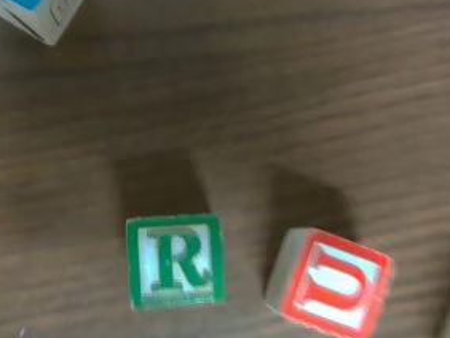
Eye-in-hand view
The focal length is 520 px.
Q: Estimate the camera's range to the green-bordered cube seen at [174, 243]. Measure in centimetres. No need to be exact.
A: 16 cm
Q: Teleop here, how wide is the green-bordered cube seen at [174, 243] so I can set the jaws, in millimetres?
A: 29 mm
